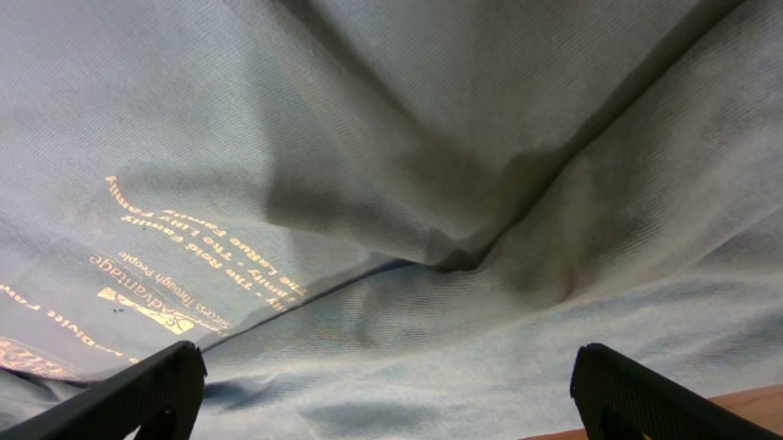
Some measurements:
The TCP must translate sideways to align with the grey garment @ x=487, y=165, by 2.7 centimeters to the right.
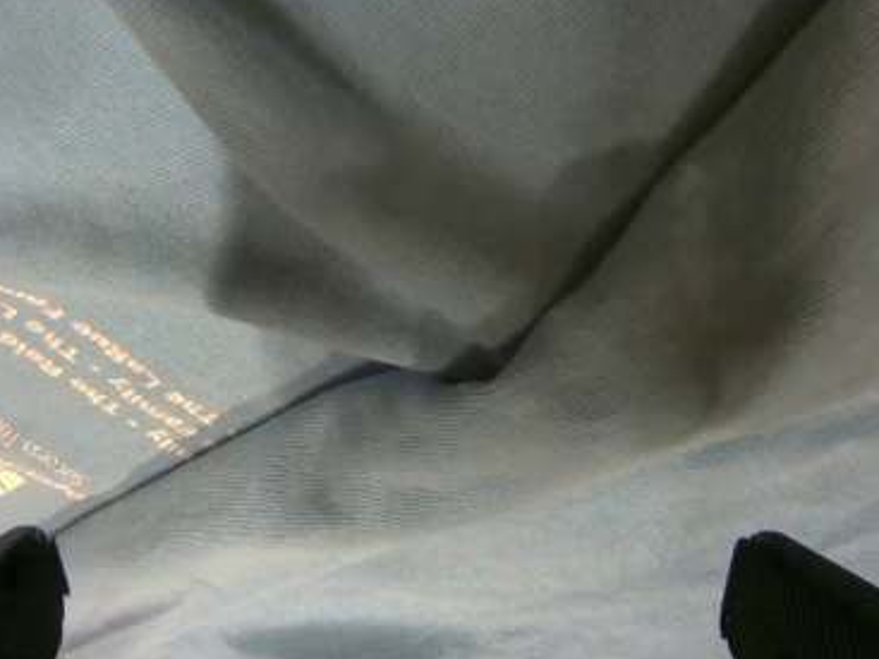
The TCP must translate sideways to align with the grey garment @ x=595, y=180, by 2.9 centimeters to the right.
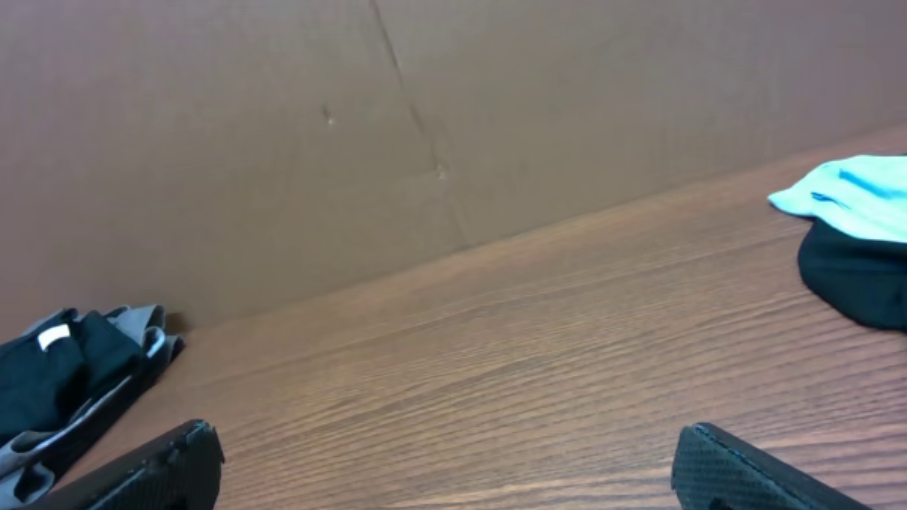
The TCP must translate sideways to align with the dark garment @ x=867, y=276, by 28.6 centimeters to the right.
